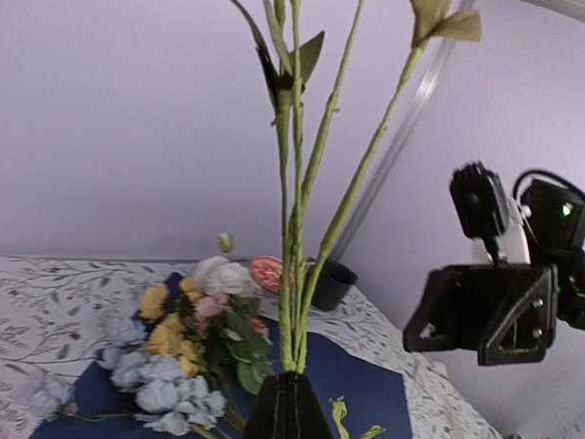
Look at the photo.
**Give the depth of the surface at (x=88, y=78) relative to the camera. Measure in m. Reply in plain English.**
Looks like 0.401 m.

**In the actual world, the surface at (x=66, y=258) is how far from the surface at (x=138, y=175) (m)? Reply in plain English.**
Around 0.204 m.

**The surface at (x=155, y=324): more than 0.8 m from the lens or not?**
No.

**For this photo, is the surface at (x=184, y=201) or the surface at (x=480, y=291) closer to the camera? Reply in plain English.**
The surface at (x=480, y=291), it seems.

**Find the depth of the surface at (x=385, y=52). Measure in m. Reply in plain English.**
Estimated at 0.702 m.

